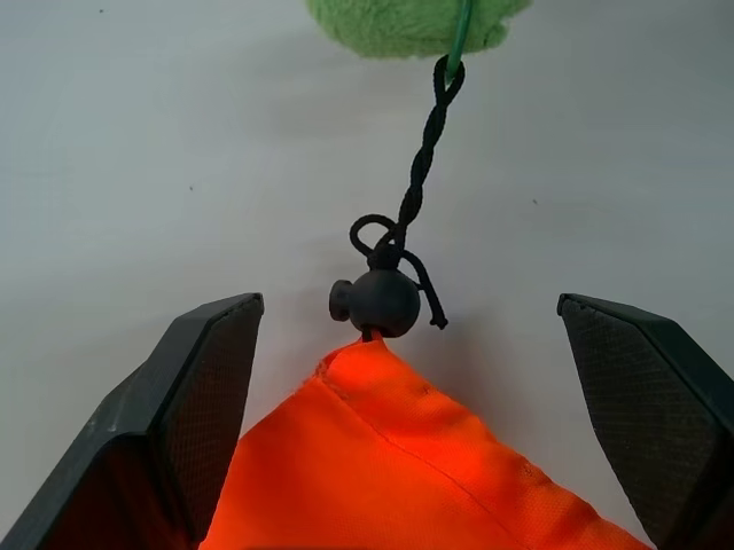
- the spot at (624, 423) distance from lens: 8.0 centimetres
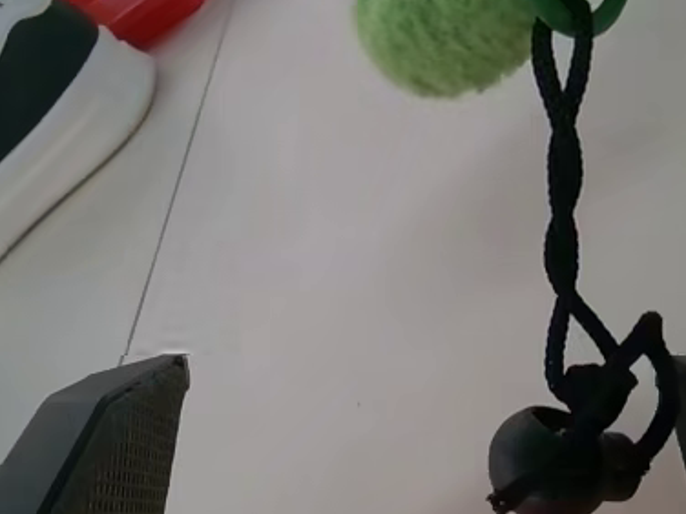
- the round black stopper seen at (557, 462) distance from lens: 8.5 centimetres
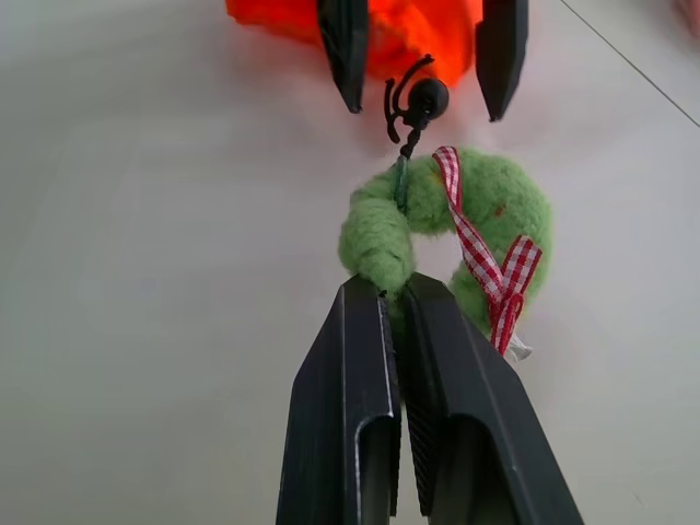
- the spot at (421, 20) distance from lens: 20.9 centimetres
